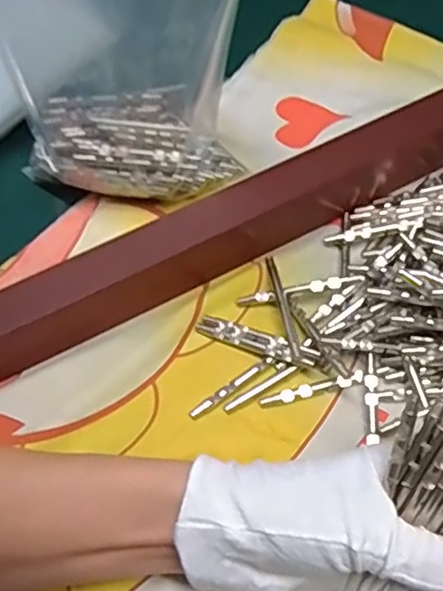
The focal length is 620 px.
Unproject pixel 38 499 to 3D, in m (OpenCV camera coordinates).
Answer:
(-0.075, 0.083, 0.251)

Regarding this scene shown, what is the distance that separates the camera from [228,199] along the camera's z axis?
337 millimetres

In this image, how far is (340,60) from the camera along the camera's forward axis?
1.443 feet

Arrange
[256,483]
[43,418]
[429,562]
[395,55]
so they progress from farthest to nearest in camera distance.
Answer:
[395,55] > [43,418] > [256,483] > [429,562]

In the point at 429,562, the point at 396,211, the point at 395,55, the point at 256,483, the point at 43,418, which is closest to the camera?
the point at 429,562

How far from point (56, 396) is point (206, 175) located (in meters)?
0.156

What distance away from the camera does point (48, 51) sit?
45.3cm

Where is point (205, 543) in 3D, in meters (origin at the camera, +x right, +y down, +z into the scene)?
(-0.006, 0.096, 0.232)

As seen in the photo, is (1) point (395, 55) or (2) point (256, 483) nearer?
(2) point (256, 483)

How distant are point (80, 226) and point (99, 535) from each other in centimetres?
19.8

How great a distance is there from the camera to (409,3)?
0.698m

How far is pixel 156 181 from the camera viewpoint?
36.8cm

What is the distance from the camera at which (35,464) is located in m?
0.260

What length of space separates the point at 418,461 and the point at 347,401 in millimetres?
83

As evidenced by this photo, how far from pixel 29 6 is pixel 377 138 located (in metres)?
0.248

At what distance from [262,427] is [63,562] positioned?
112 millimetres

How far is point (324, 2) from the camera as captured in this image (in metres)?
0.463

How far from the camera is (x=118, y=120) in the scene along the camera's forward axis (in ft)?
1.240

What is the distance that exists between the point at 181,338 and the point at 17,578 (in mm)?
141

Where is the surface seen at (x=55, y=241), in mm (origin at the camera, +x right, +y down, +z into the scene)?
(-99, -31, 382)

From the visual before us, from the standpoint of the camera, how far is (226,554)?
23.3cm

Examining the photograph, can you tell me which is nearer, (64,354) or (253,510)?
(253,510)

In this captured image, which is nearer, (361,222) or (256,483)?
(256,483)
